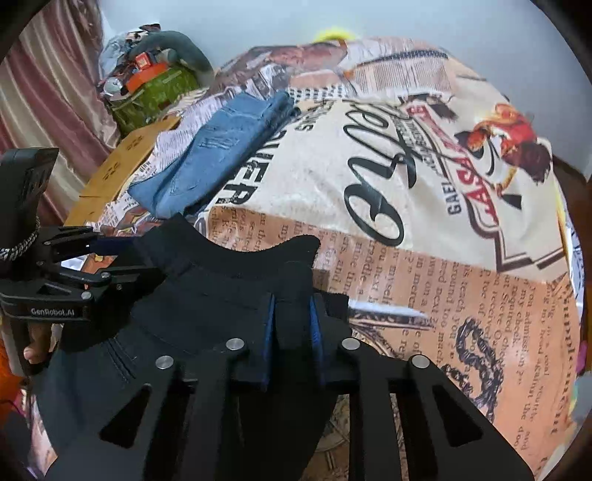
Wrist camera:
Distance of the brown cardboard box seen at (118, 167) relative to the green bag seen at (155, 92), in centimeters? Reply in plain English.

Between the green bag seen at (155, 92) and the brown cardboard box seen at (118, 167), the distance is 84.8 cm.

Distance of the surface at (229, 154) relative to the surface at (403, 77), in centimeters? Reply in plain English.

Between the surface at (403, 77) and the surface at (229, 154), the distance is 34.8 cm.

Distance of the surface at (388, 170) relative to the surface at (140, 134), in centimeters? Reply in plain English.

Between the surface at (140, 134) and the surface at (388, 170), the distance is 84.3 cm.

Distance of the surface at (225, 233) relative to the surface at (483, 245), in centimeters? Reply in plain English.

Between the surface at (483, 245) and the surface at (225, 233), the distance is 23.7 cm.

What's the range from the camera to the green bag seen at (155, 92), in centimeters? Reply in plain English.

The green bag seen at (155, 92) has a depth from the camera of 97.4 cm.

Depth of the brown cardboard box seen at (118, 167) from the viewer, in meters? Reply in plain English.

The camera sees the brown cardboard box seen at (118, 167) at a depth of 0.541 m.

